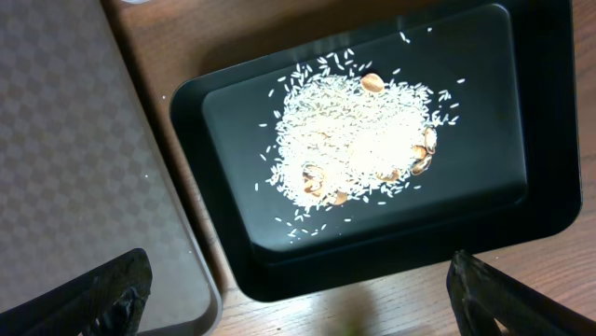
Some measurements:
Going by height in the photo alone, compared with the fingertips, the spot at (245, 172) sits higher.
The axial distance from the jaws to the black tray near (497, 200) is 15.5 centimeters.
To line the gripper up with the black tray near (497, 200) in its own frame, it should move 17.5 centimeters right and 6.4 centimeters down.
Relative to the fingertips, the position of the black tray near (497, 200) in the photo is higher.
